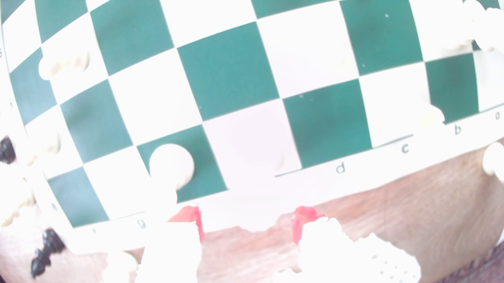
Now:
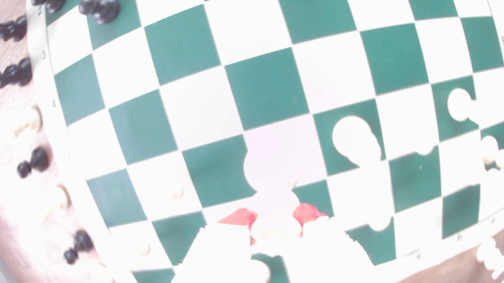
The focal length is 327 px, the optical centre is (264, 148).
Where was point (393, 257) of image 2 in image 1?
[369, 147]
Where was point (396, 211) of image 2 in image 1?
[362, 73]
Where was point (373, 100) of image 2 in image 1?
out of view
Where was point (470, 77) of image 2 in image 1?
out of view
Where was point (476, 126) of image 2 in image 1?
out of view
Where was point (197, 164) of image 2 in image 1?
[104, 24]
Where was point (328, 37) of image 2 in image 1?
out of view
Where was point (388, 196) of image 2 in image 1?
[347, 50]
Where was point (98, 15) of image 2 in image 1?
out of view
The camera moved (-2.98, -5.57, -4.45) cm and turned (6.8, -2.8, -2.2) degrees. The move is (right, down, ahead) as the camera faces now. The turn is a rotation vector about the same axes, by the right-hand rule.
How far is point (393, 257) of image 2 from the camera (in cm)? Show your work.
In image 1: (369, 147)
Lens distortion: too large to triangulate
Estimated depth ≈ 19.6 cm
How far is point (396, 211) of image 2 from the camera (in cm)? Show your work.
In image 1: (362, 73)
Lens distortion: too large to triangulate
Estimated depth ≈ 18.6 cm
